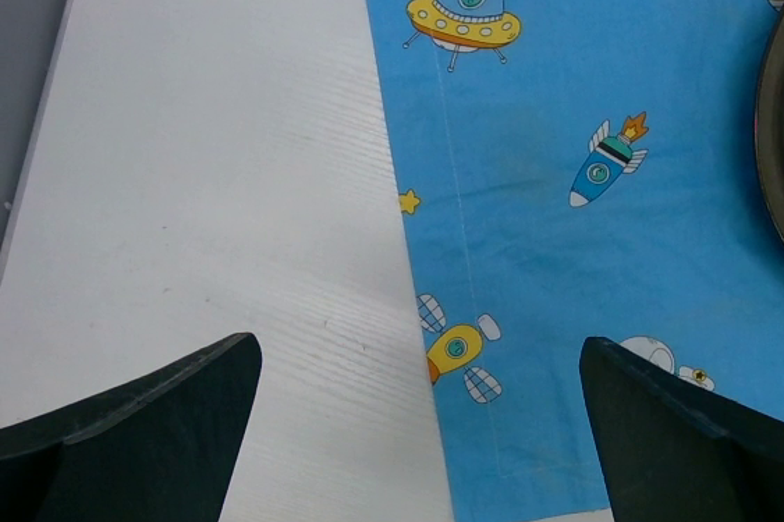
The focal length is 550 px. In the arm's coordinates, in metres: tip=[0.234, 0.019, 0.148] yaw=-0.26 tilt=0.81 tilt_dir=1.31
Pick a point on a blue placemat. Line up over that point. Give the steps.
Blue placemat: at (567, 84)
Spot straight below the gripper: (431, 297)
Gap right in the image ~ 0.068 m
Gap up in the image ~ 0.107 m
Image right, in the arm's axes = (cos(yaw), sin(yaw)) = (cos(-0.26), sin(-0.26)) = (0.966, -0.257)
Image up, in the arm's axes = (-sin(yaw), cos(yaw)) = (0.257, 0.966)
Move = gap right * image right + gap up * image up = 0.068 * (0.966, -0.257) + 0.107 * (0.257, 0.966) = (0.093, 0.086) m
New position = tip + move = (0.234, 0.019) + (0.093, 0.086) = (0.327, 0.105) m
Distance to move = sqrt(0.093**2 + 0.086**2) = 0.127 m
Lined up before the move (within 0.02 m)? 0.127 >= 0.02, so no
